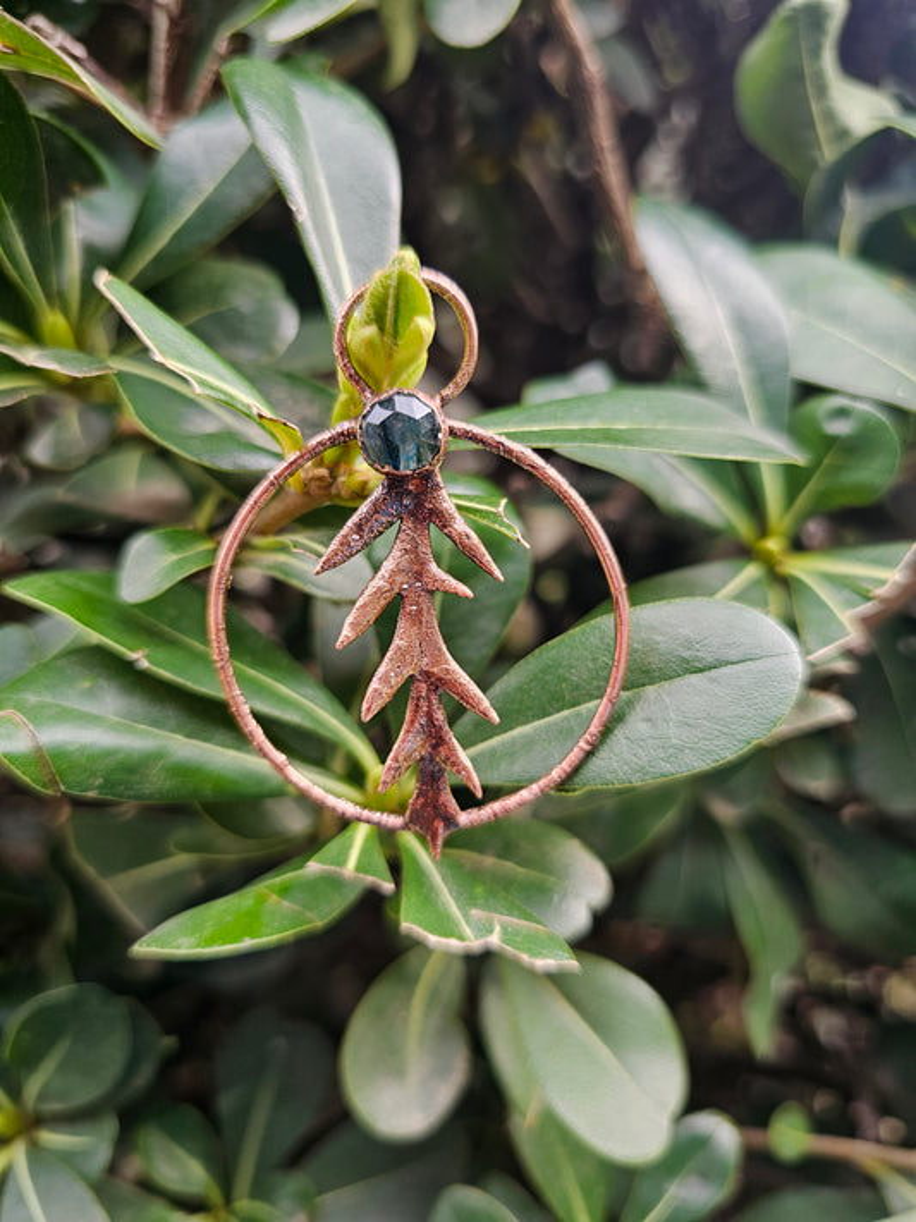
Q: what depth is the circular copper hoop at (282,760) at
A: Depth: 16.0 cm.
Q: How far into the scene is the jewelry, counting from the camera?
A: 15.6 cm.
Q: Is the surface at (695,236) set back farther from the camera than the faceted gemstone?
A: Yes.
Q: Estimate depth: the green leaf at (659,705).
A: 16.1 cm or so.
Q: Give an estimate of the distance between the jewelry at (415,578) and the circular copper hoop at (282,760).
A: Approximately 2.7 cm.
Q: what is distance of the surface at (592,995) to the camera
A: 19.0 cm from the camera.
